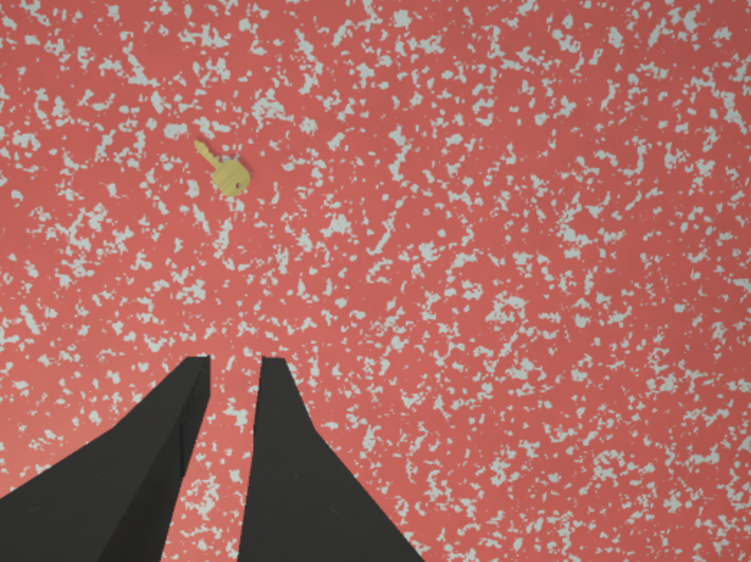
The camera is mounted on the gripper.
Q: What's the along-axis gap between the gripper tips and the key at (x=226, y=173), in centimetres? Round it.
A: Looks like 24cm.
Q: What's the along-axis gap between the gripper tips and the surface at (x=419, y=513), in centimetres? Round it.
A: Looks like 25cm.
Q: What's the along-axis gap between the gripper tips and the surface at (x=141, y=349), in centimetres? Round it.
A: Looks like 24cm.
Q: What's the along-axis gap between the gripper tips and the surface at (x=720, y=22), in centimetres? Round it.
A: Looks like 26cm.
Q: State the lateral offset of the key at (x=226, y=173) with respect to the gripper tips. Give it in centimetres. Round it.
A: It comes to 3cm to the left.
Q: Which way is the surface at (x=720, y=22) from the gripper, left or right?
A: Looks like right.
